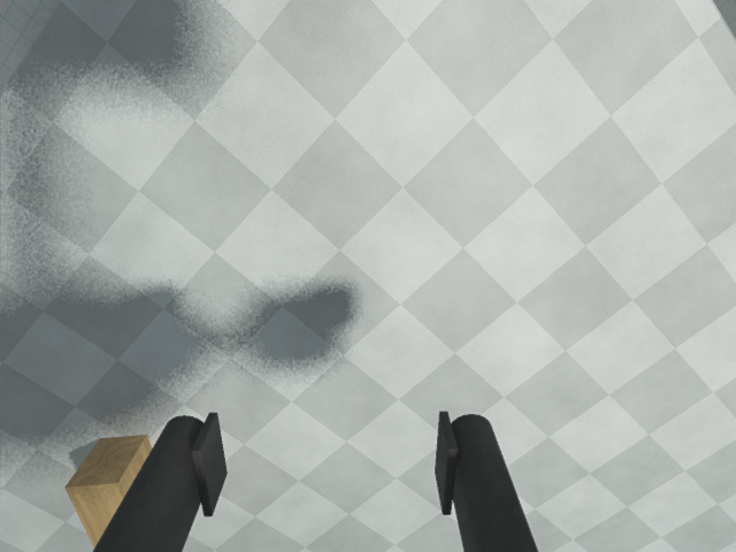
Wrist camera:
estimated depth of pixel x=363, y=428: 28.3 cm
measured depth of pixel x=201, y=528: 31.5 cm
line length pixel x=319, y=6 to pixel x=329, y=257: 11.4 cm
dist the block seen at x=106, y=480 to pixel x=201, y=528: 9.6 cm
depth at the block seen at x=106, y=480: 24.9 cm
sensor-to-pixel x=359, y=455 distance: 29.2 cm
